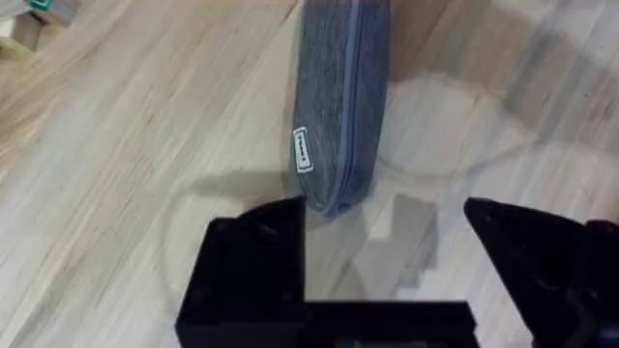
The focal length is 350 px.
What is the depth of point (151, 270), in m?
0.324
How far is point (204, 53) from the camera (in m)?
0.348
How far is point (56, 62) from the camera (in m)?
0.338
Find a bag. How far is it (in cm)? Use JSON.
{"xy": [338, 97], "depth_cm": 25.6}
